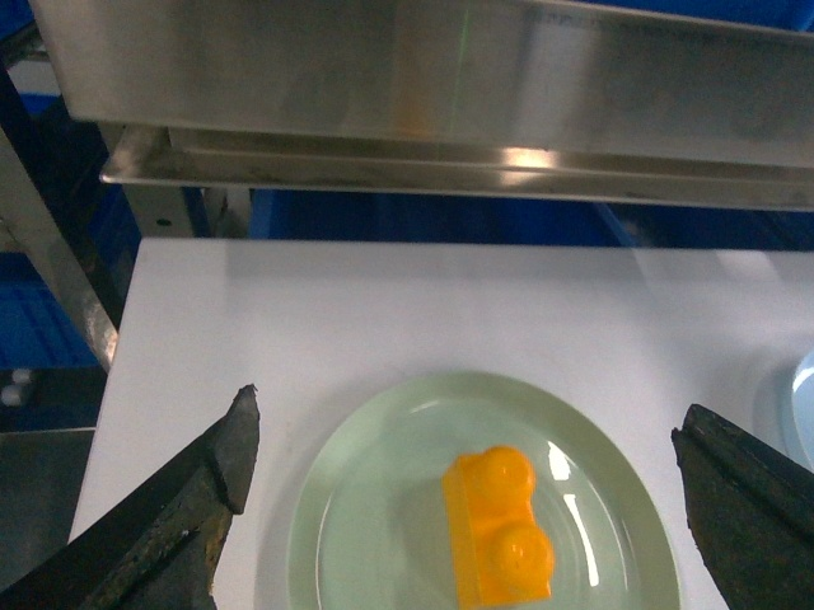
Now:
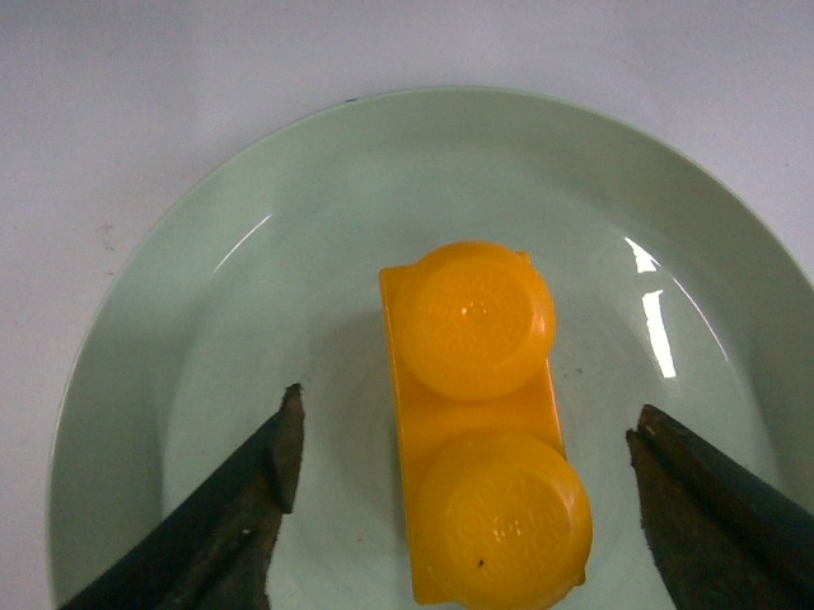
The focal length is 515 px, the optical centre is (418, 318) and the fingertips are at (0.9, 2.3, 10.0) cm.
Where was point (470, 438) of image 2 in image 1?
[503, 526]
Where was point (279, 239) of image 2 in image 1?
[384, 438]
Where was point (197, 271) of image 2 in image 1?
[347, 452]
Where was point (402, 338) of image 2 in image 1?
[480, 480]
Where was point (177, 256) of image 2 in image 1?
[340, 444]
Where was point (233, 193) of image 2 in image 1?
[368, 415]
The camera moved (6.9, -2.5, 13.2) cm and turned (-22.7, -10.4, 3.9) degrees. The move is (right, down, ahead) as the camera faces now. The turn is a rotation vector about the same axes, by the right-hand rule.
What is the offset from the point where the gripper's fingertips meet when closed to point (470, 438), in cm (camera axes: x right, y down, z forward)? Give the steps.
Same point in image 1: (503, 526)
Lens distortion: small
With the camera's turn undone = (503, 526) rotated by (22.7, 10.4, -3.9) degrees = (601, 307)
Disparity in x = 601 − 470 = 131 px
Pixels from centre = 601 − 418 = 183 px
Depth = (focal length × move right − pixels from centre × move ahead) / disparity = (515 × 6.9 − 183 × 13.2) / 131 = (3553.5 − 2415.6) / 131 = 1137.9 / 131 = 8.7 cm
Right of the camera = (x − centre x) × depth / focal length = (470 − 418) × 8.7 / 515 = 0.9 cm
Down from the camera = (y − centre y) × depth / focal length = (438 − 318) × 8.7 / 515 = 2.0 cm
Offset = (right, down, depth) − fingertips = (0.9, 2.0, 8.7) − (0.9, 2.3, 10.0) = (0.0, -0.3, -1.3) cm
Between the fingers? yes
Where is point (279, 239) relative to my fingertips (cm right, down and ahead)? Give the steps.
Same point in image 1: (384, 438)
Lens distortion: small
With the camera's turn undone = (384, 438) rotated by (22.7, 10.4, -3.9) degrees = (480, 229)
Disparity in x = 480 − 279 = 201 px
Pixels from centre = 480 − 418 = 62 px
Depth = (focal length × move right − pixels from centre × move ahead) / disparity = (515 × 6.9 − 62 × 13.2) / 201 = (3553.5 − 818.4) / 201 = 2735.1 / 201 = 13.6 cm
Right of the camera = (x − centre x) × depth / focal length = (279 − 418) × 13.6 / 515 = -3.7 cm
Down from the camera = (y − centre y) × depth / focal length = (239 − 318) × 13.6 / 515 = -2.1 cm
Offset = (right, down, depth) − fingertips = (-3.7, -2.1, 13.6) − (0.9, 2.3, 10.0) = (-4.6, -4.4, 3.6) cm
Between the fingers? no
